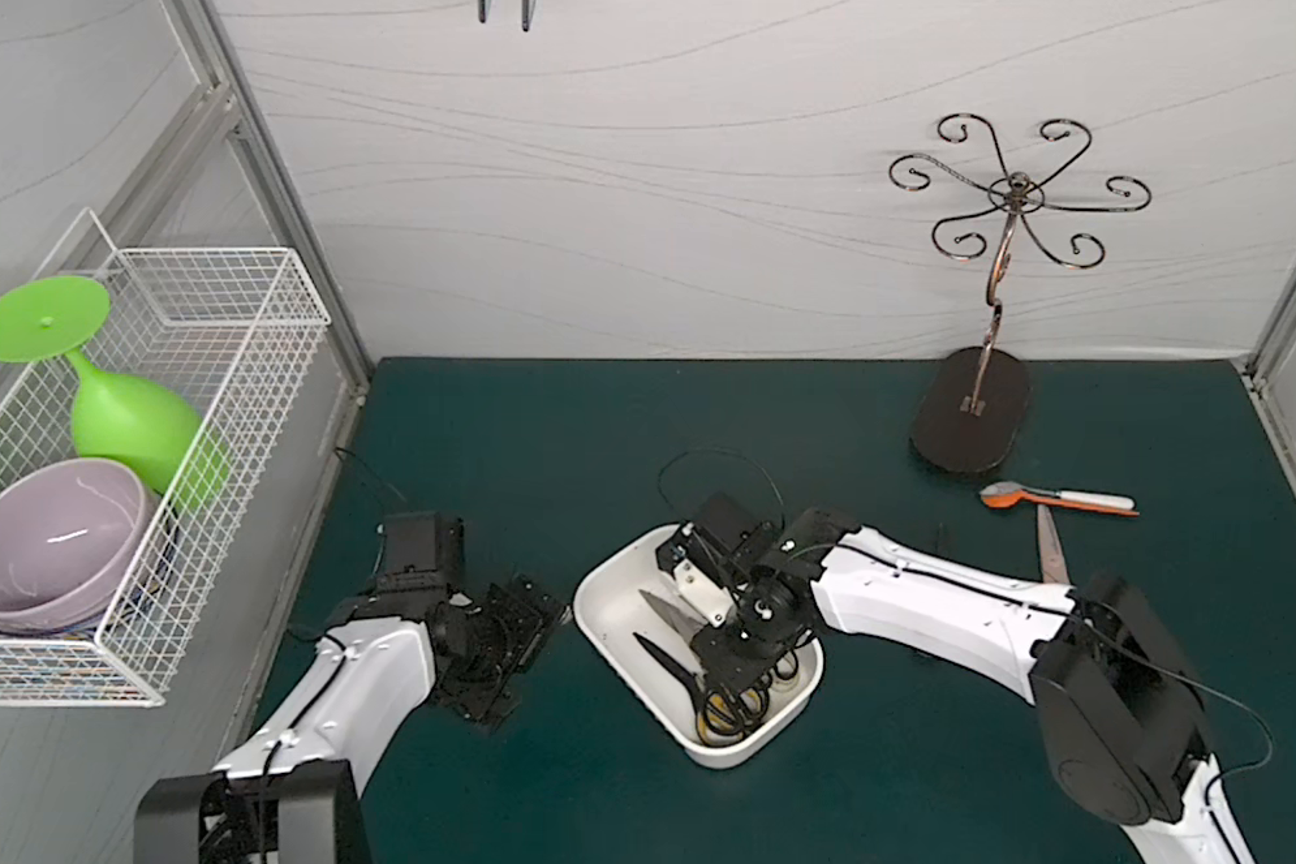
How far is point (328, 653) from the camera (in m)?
0.60
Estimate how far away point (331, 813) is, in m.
0.44
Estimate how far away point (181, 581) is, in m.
0.62
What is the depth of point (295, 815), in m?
0.44
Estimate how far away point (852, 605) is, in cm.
65.2
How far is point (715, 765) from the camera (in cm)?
89.3
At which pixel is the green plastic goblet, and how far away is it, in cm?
(166, 439), 64.2 cm
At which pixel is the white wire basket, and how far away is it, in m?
(121, 446), 0.647 m
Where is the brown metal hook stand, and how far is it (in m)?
(955, 428), 1.171 m
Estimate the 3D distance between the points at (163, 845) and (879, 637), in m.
0.42
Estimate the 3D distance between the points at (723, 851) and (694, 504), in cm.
35.5
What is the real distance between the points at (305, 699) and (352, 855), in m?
0.11
